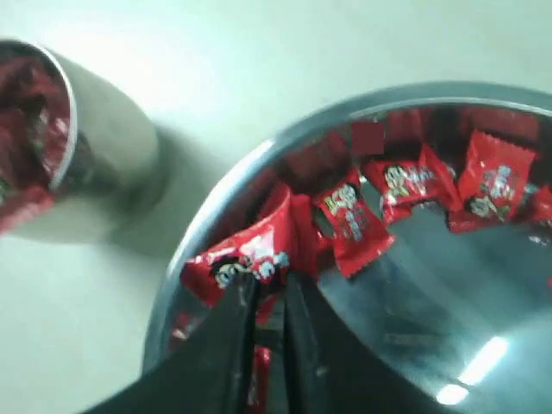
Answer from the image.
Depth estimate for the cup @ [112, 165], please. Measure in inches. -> 6.6
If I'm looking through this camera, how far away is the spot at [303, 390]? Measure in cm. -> 8.2
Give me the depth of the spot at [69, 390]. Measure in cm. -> 21.6
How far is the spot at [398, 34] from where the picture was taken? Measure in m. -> 0.204
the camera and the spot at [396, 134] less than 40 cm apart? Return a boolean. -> true
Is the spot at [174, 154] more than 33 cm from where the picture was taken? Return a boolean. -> false
